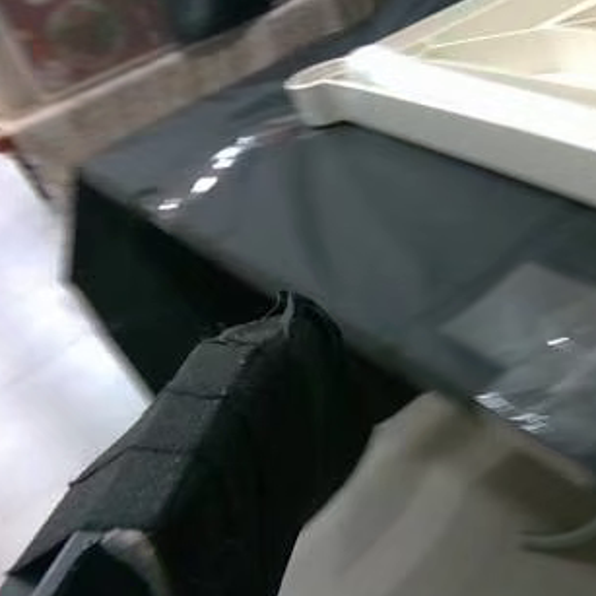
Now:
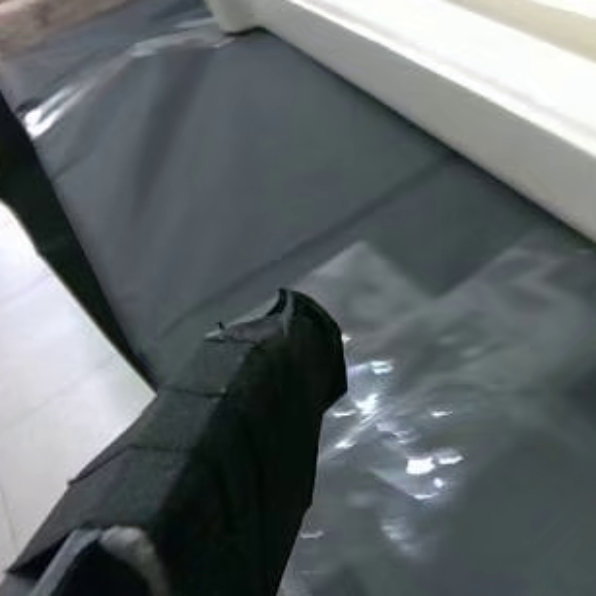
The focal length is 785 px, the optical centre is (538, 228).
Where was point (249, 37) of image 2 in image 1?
[337, 129]
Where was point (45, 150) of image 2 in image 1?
[189, 226]
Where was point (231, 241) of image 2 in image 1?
[418, 271]
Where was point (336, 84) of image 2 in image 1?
[447, 161]
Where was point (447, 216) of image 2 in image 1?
[588, 241]
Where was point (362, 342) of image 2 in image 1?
[561, 318]
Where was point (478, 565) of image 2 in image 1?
out of view
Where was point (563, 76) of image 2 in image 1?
out of view
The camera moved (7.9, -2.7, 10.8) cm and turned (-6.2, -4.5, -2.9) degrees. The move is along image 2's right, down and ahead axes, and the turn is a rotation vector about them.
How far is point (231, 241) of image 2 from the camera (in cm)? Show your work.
In image 1: (418, 271)
Lens distortion: small
With the camera's turn undone = (418, 271) rotated by (6.2, 4.5, 2.9) degrees = (481, 181)
Shift in x = 481 - 231 = 250 px
Pixels from centre = 481 - 538 = -57 px
Depth = (focal length × move right - pixels from centre × move ahead) / shift = (785 × 7.9 - (-57) × 10.8) / 250 = (6201.5 - (-615.6)) / 250 = 6817.1 / 250 = 27.3 cm
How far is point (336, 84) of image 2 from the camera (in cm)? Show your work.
In image 1: (447, 161)
Lens distortion: small
With the camera's turn undone = (447, 161) rotated by (6.2, 4.5, 2.9) degrees = (514, 72)
Shift in x = 514 - 336 = 178 px
Pixels from centre = 514 - 538 = -24 px
Depth = (focal length × move right - pixels from centre × move ahead) / shift = (785 × 7.9 - (-24) × 10.8) / 178 = (6201.5 - (-259.2)) / 178 = 6460.7 / 178 = 36.3 cm
